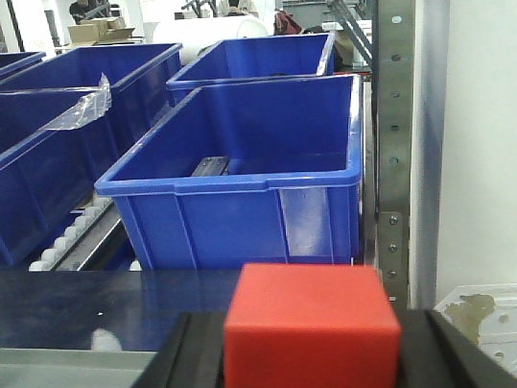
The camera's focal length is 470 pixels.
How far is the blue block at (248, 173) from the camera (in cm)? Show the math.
Actual size ≈ 34.6 cm
Opposite edges: (98, 180), (362, 168)
Size in the image = √((362 − 98)² + (180 − 168)²) = 264 px
Depth = focal length × actual size ÷ size in the image = 470 × 34.6 ÷ 264 = 61.6 cm
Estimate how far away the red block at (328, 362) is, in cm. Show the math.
Actual size ≈ 3.1 cm
Opposite edges: (224, 362), (396, 362)
Size in the image = 396 − 224 = 172 px
Depth = focal length × actual size ÷ size in the image = 470 × 3.1 ÷ 172 = 8.5 cm
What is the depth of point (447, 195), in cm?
79.7
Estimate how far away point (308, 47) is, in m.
1.360
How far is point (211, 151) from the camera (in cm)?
101.5
